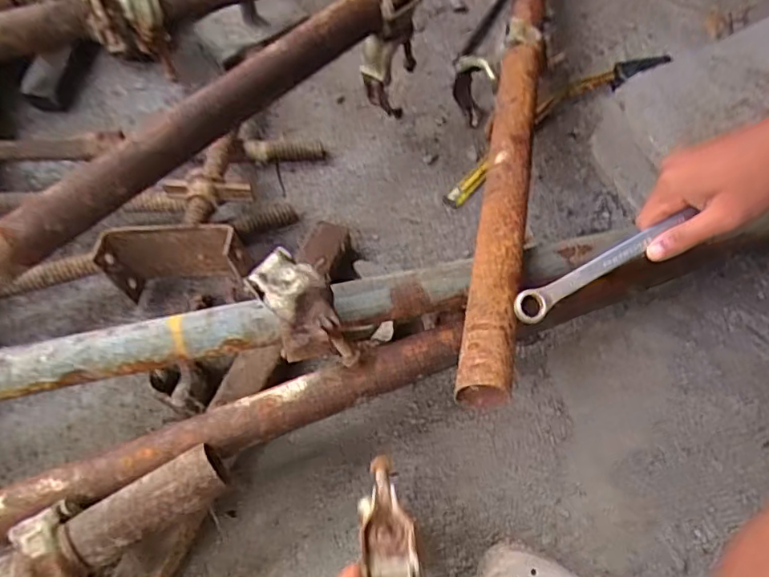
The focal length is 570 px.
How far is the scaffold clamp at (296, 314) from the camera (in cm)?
53.3
